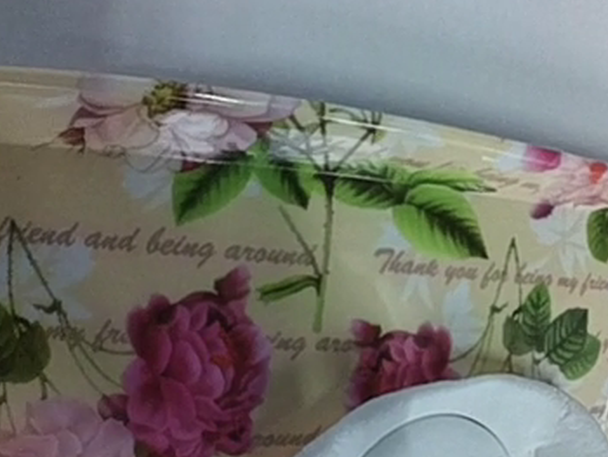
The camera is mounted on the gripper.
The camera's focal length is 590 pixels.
1. What's the front-to-back distance from point (294, 416) to point (558, 337), relative to the camera?
Point (558, 337) is 23 mm farther back.
2. distance camera point (106, 117)
Close to 93 mm.
3. I'd like the distance from the camera to point (105, 13).
About 101 mm from the camera.
4. Tell me if point (334, 164) is nearer to the camera than 50 mm.
No
5. What's the distance to point (72, 165) from the camera position?
Maybe 100 mm.
